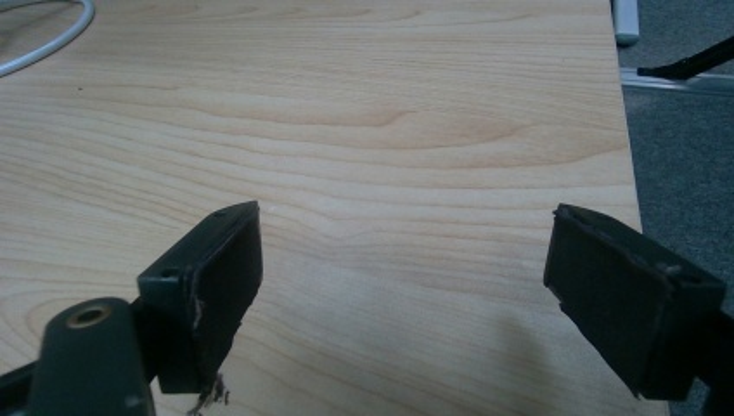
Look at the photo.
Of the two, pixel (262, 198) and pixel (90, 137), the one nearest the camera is pixel (262, 198).
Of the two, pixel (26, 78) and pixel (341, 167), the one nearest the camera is pixel (341, 167).
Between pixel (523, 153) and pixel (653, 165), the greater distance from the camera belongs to pixel (653, 165).
